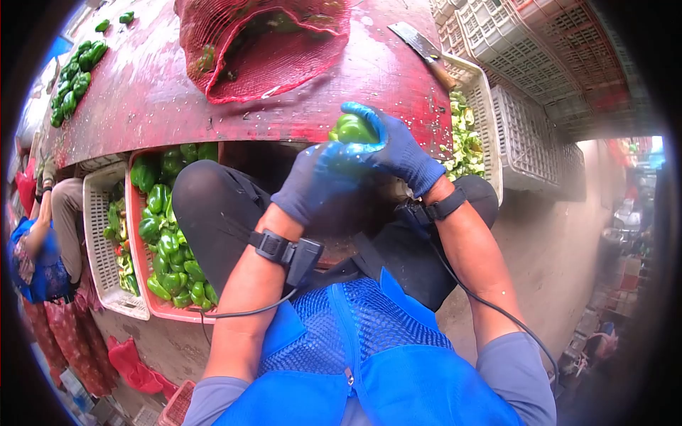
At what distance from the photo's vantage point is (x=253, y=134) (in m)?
0.389

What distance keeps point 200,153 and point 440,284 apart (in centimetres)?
62.8

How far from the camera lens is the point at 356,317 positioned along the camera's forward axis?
24.5cm

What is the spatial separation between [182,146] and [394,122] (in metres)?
0.511

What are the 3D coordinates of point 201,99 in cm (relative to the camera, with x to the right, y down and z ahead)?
(-30.1, -26.2, 36.4)

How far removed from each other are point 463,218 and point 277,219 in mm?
260

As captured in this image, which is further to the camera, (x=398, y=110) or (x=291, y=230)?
(x=398, y=110)

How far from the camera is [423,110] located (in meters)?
0.428

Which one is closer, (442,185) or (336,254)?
(442,185)

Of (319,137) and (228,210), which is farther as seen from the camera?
(319,137)

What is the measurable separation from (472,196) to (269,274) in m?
0.351

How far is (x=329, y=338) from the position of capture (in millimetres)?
254

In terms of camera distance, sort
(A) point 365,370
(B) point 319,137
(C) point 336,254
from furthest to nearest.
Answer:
(C) point 336,254 → (B) point 319,137 → (A) point 365,370

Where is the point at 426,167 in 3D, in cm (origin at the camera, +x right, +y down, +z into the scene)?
(12.5, -7.0, 28.6)

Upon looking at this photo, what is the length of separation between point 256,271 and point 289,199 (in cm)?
10.8

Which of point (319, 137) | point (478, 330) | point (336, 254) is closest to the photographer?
point (478, 330)

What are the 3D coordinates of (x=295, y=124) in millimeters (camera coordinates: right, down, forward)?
(-83, -184, 400)

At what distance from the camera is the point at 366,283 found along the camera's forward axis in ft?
1.016

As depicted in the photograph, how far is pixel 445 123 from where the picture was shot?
433 mm

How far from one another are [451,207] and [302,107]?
1.095ft

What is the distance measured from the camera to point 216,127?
1.235 ft

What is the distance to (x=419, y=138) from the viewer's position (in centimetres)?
43.1

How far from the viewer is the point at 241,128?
0.385 meters
